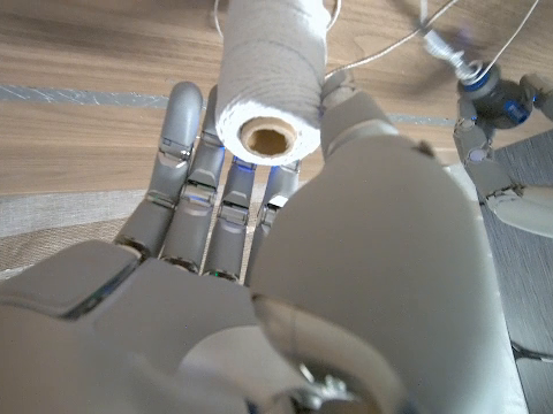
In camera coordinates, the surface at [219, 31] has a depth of 0.18 meters.
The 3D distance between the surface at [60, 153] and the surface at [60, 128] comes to 0.05 meters.
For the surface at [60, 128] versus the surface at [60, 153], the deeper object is the surface at [60, 153].
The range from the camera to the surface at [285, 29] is 0.10 meters.
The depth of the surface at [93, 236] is 0.36 meters.
